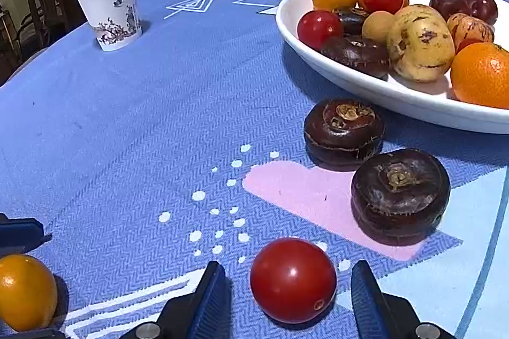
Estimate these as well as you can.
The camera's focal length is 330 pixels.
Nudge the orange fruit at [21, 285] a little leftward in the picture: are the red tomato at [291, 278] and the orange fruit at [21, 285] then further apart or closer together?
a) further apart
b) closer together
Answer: a
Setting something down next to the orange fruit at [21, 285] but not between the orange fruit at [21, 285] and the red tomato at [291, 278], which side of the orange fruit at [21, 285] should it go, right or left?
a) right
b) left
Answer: b
